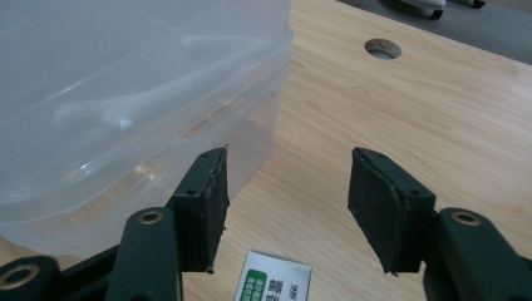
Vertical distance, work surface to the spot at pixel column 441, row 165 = 0.0 cm
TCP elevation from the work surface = 11.7 cm
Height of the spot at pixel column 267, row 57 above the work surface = 11.4 cm
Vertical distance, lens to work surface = 21.1 cm
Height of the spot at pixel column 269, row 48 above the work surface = 11.7 cm
